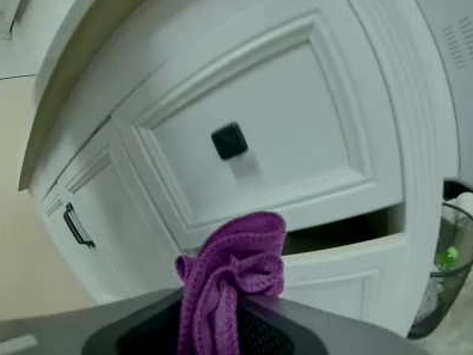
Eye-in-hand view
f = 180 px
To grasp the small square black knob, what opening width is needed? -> 1.1 inches
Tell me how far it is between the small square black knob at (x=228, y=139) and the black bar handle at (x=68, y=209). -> 17.8 inches
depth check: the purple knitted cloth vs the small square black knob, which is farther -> the small square black knob
